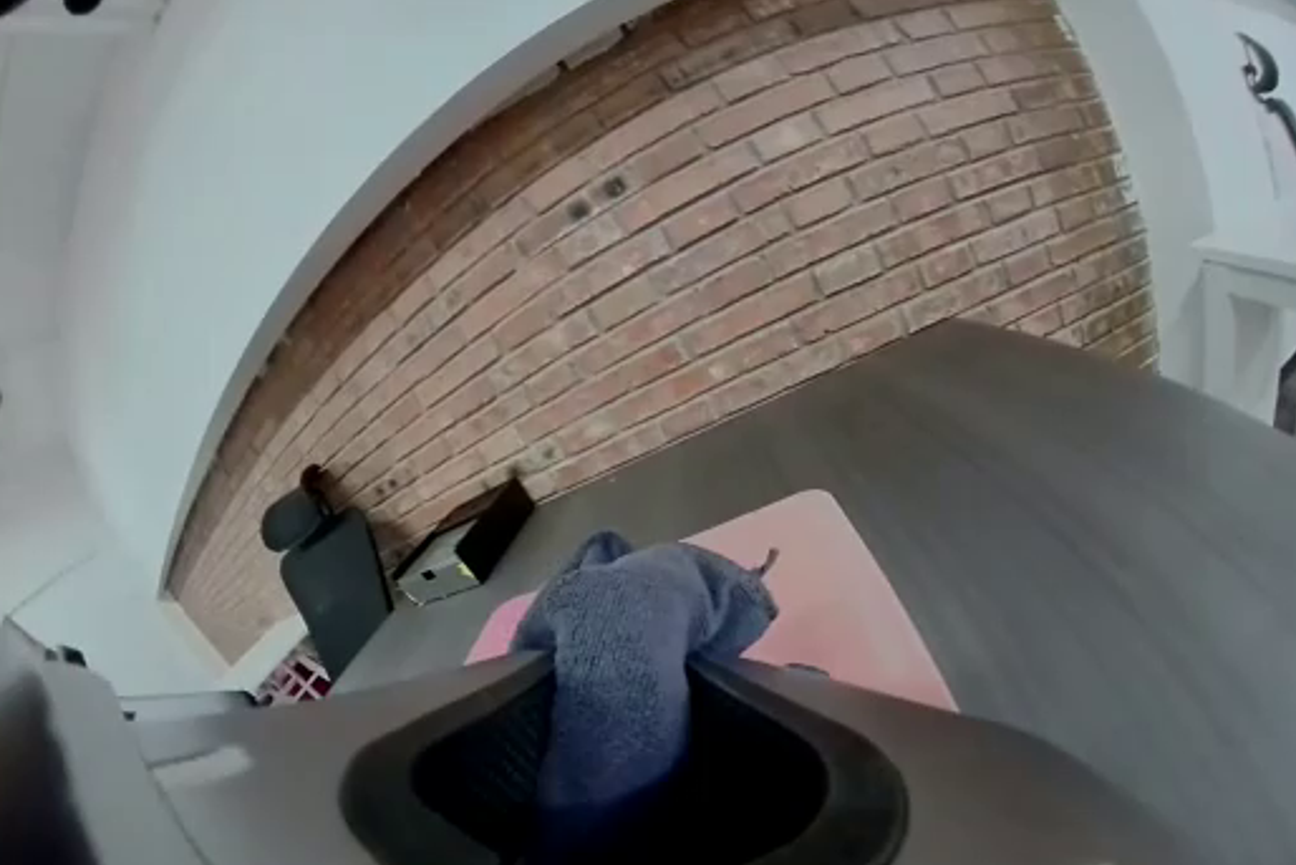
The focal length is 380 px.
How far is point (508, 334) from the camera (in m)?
0.68
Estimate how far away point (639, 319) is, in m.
0.63
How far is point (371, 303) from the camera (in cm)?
69.0
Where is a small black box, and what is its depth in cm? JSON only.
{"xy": [457, 558], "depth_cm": 57.9}
